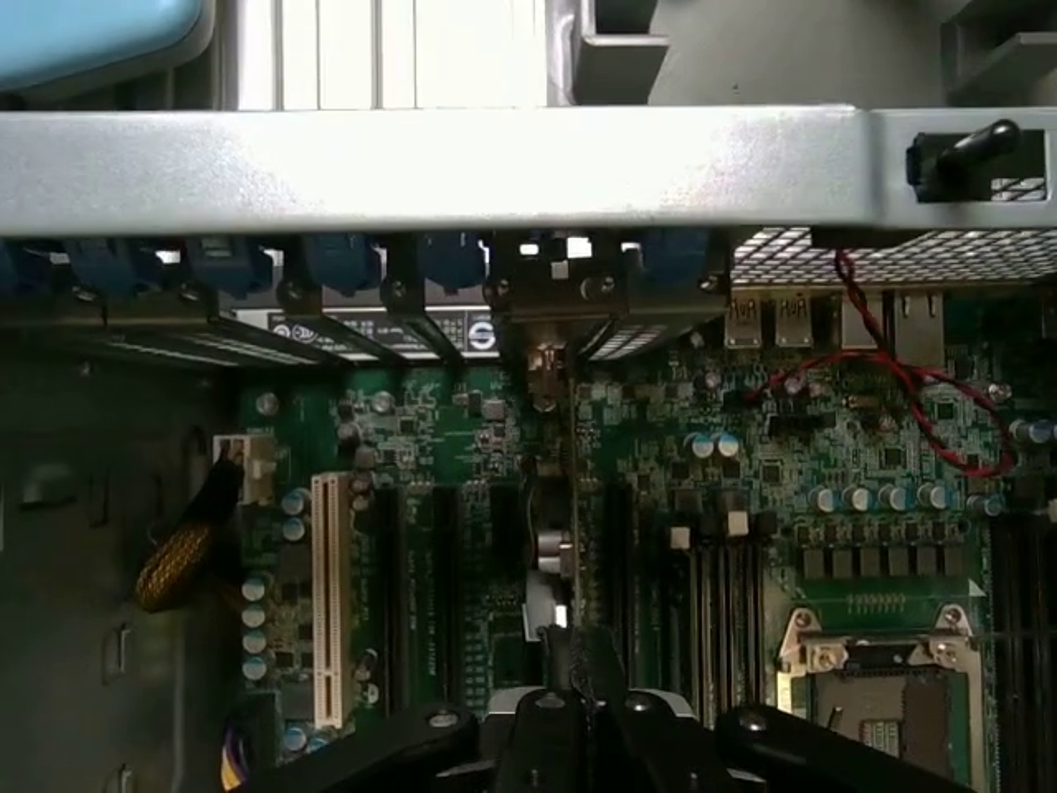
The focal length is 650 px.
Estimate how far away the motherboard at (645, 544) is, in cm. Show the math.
True span ≈ 29.1 cm
Edge pixels: (241, 544), (1036, 544)
Span in pixels = 1036 − 241 = 795 px
Depth = focal length × true span / span in pixels = 650 × 29.1 / 795 = 23.8 cm
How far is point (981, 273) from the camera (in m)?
0.197
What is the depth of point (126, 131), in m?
0.085
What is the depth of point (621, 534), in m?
0.235
